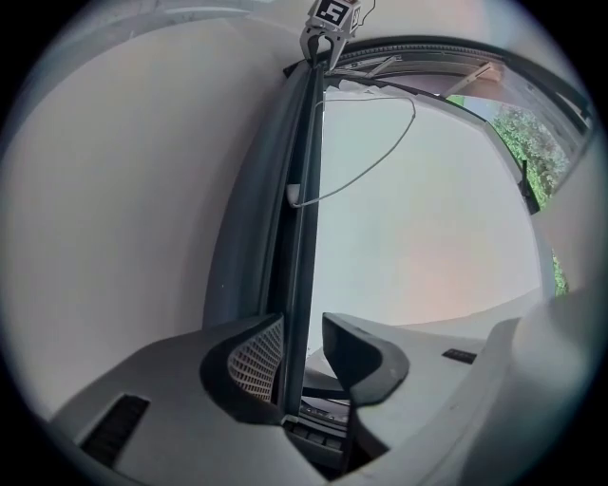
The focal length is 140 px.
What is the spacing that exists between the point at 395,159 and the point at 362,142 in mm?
85

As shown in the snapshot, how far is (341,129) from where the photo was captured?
30.0cm

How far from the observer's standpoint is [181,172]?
14.4cm

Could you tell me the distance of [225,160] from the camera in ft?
0.669

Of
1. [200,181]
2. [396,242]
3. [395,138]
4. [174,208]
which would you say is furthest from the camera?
[395,138]

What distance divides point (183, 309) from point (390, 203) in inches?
14.10

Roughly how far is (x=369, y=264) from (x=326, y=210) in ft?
0.372

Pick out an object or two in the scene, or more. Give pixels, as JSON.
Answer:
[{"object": "bar", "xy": [306, 190]}]

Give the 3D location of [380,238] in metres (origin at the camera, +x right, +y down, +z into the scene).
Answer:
(0.123, -0.006, 0.216)

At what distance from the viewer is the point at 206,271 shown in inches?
6.99

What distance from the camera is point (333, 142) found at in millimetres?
287

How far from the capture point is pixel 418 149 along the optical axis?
0.256m

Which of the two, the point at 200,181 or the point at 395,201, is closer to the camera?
the point at 200,181

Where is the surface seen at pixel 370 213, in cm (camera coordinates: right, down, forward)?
(11.4, -5.0, 23.0)

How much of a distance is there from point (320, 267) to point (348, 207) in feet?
0.372

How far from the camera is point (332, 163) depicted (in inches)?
10.53

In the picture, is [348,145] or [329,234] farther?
[348,145]

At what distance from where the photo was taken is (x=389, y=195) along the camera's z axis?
235mm
